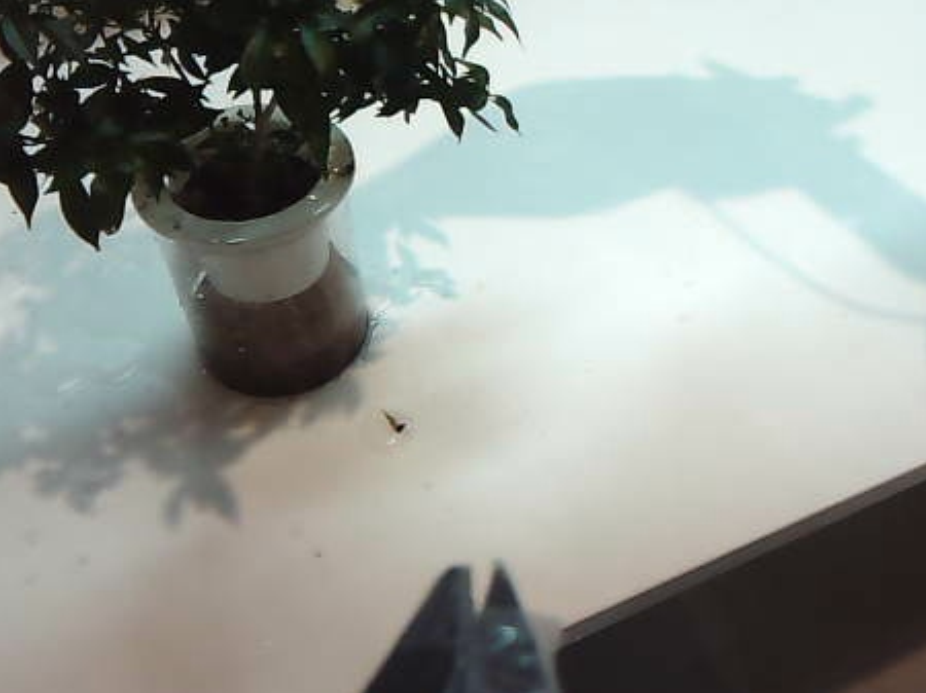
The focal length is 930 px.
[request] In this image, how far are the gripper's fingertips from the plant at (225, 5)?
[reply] About 31.5 cm.
